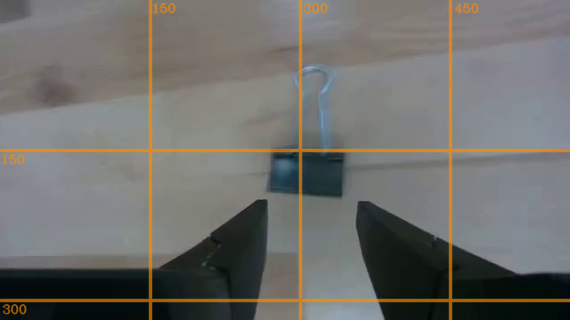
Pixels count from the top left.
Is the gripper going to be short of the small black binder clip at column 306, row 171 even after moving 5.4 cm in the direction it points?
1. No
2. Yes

1

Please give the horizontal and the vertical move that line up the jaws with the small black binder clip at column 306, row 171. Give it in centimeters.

left by 0.1 cm / up by 0.5 cm

